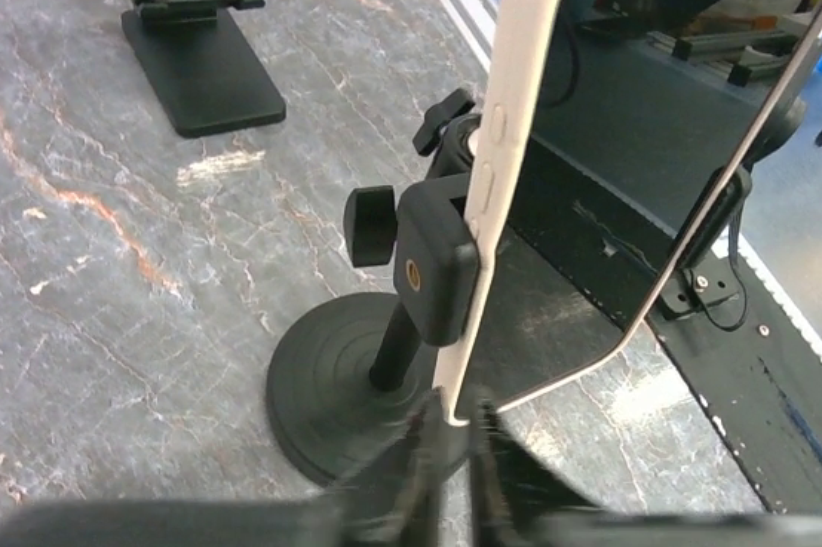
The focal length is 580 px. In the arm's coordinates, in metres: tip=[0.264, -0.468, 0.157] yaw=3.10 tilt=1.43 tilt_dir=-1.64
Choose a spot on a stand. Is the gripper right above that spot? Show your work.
Stand: at (211, 83)
Spot straight below the gripper: (391, 529)
Gap right in the picture ≈ -0.134 m
Gap up in the picture ≈ 0.266 m
Picture right, in the arm's axes = (cos(yaw), sin(yaw)) = (cos(3.10), sin(3.10)) = (-0.999, 0.042)
Picture up, in the arm's axes = (-sin(yaw), cos(yaw)) = (-0.042, -0.999)
Move = gap right * picture right + gap up * picture up = -0.134 * (-0.999, 0.042) + 0.266 * (-0.042, -0.999) = (0.123, -0.271) m
Goal = tip + move = (0.264, -0.468) + (0.123, -0.271) = (0.387, -0.739) m
Length of the move = sqrt(0.123^2 + (-0.271)^2) = 0.298 m
Lined up (within 0.02 m)? 0.298 >= 0.02, so no
